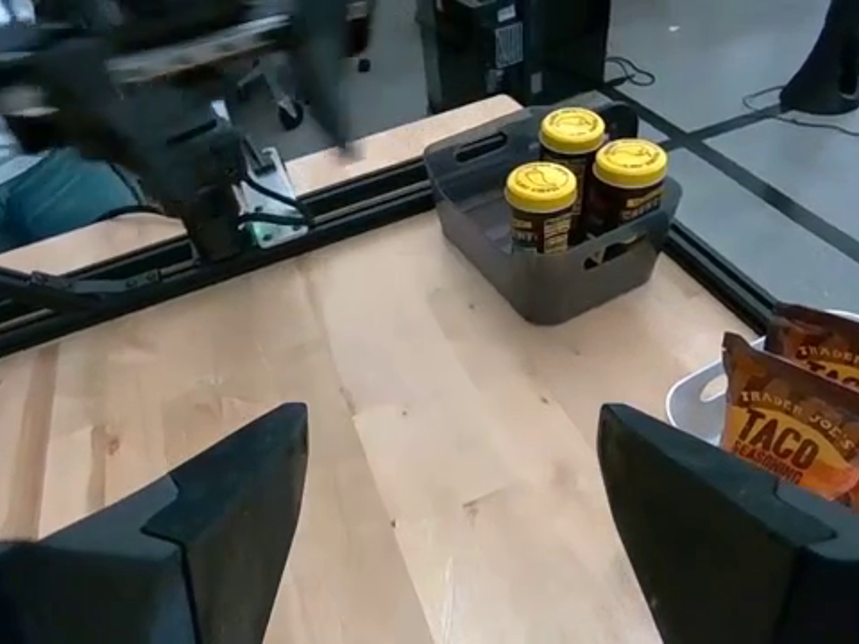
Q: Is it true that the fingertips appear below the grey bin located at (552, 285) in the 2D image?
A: yes
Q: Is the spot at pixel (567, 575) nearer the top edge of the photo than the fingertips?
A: no
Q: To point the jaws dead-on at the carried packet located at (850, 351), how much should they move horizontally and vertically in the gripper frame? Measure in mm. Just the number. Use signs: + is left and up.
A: (-205, -53)
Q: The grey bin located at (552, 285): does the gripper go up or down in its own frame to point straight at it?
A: down
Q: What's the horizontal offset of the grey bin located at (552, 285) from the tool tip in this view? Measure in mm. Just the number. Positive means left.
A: -104
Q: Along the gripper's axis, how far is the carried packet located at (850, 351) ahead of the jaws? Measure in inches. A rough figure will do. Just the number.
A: 6
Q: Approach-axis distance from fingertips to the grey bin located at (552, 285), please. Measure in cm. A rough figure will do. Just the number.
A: 32
